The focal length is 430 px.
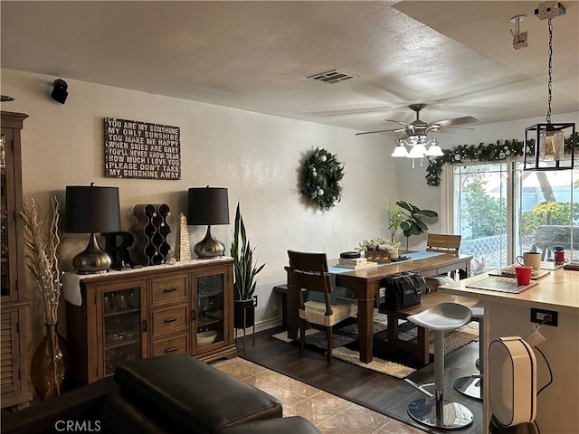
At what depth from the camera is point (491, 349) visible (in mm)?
1941

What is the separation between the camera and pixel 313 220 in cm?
546

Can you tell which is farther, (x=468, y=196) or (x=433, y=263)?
(x=468, y=196)

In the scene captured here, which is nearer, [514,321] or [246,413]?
[246,413]

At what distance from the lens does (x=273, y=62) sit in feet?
10.0

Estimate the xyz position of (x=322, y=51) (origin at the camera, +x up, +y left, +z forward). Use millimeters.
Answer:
(1075, -215, 2830)

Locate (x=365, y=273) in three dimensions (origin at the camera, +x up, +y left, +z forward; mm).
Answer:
(-516, -698, 3969)

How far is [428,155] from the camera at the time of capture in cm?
437

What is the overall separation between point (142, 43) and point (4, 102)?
1282 mm

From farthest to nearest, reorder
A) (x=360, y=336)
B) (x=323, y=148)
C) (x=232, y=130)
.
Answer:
(x=323, y=148)
(x=232, y=130)
(x=360, y=336)

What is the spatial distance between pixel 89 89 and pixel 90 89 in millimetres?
11

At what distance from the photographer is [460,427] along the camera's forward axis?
2.72 m

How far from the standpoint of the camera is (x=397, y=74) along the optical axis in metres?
3.37

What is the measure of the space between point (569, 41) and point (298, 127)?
10.3 ft

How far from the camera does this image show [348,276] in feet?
12.7

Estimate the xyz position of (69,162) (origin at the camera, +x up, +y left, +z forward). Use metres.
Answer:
(0.43, 1.74, 3.44)

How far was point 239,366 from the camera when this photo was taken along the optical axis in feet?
12.5

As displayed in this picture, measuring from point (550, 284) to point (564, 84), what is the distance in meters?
2.08

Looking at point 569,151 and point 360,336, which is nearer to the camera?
point 360,336

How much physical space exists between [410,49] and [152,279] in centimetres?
253

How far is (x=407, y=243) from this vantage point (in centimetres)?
664

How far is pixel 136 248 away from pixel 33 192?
0.87 m

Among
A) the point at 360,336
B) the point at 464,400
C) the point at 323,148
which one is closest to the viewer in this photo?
the point at 464,400
